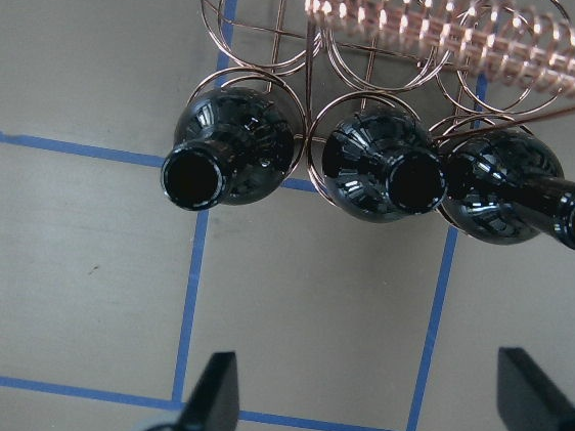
Query: How far is the bottle @ [230, 158] from the tool's pointing line, up or down, in the wrist camera image, in centimeters?
Result: 6.7 up
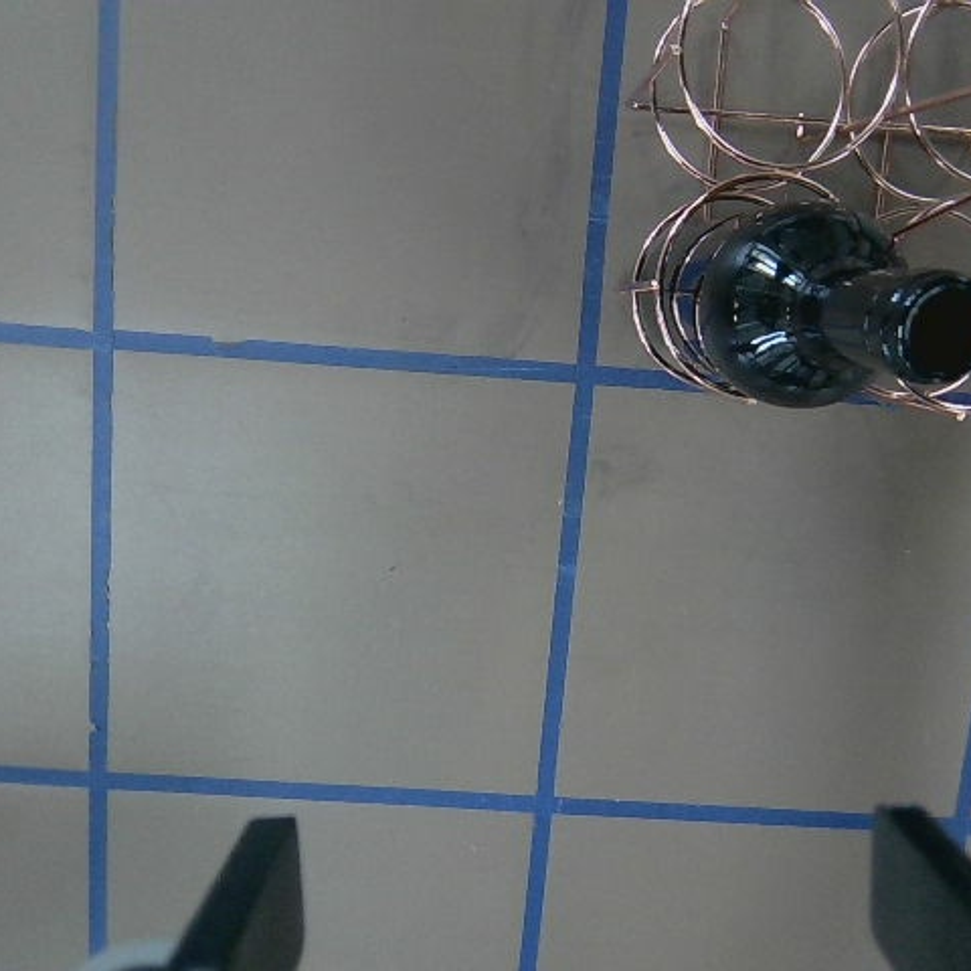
Query: How far is the bottle @ [814, 308] from the tool's pointing line, up or down, in the wrist camera image, in centimeters?
Result: 10.0 up
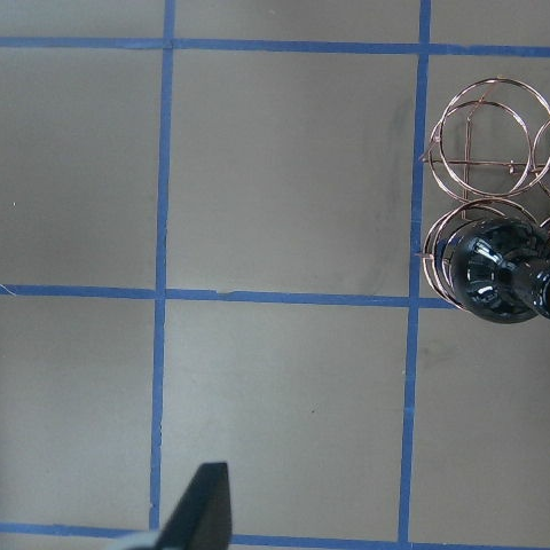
Query: How far is the bottle @ [500, 277] from the tool's pointing line, up or down, in the wrist camera image, in centimeters?
Result: 3.9 up
